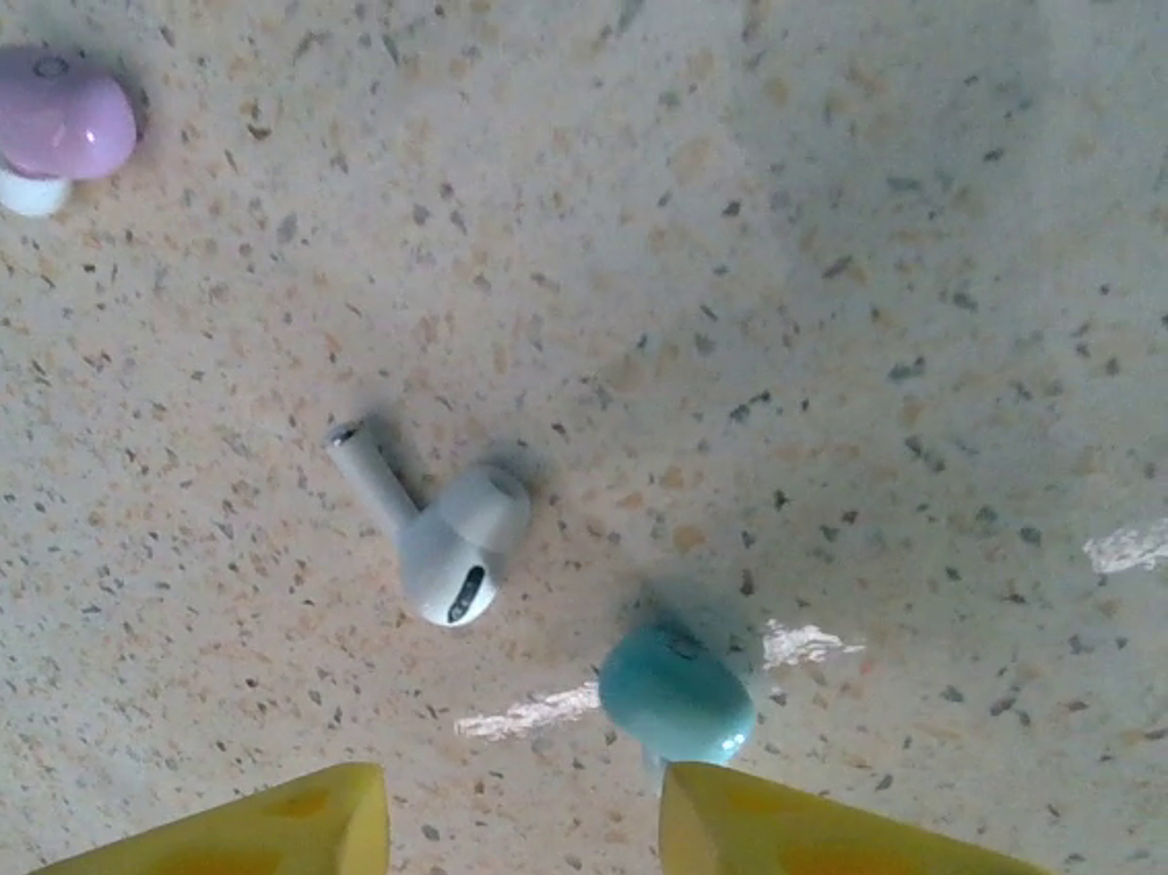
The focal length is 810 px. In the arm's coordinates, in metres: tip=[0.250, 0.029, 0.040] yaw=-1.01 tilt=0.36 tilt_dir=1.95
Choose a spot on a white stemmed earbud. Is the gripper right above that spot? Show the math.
White stemmed earbud: pixel (436, 535)
Spot straight below the gripper: (597, 654)
Gap right in the picture ≈ -0.022 m
Gap up in the picture ≈ 0.020 m
Picture right, in the arm's axes = (cos(yaw), sin(yaw)) = (cos(-1.01), sin(-1.01)) = (0.532, -0.847)
Picture up, in the arm's axes = (-sin(yaw), cos(yaw)) = (0.847, 0.532)
Move = gap right × picture right + gap up × picture up = -0.022 × (0.532, -0.847) + 0.020 × (0.847, 0.532) = (0.005, 0.029) m
New position = tip + move = (0.250, 0.029) + (0.005, 0.029) = (0.255, 0.058) m
Length of the move = √(0.005² + 0.029²) = 0.029 m
Lined up (within 0.02 m)? 0.029 ≥ 0.02, so no
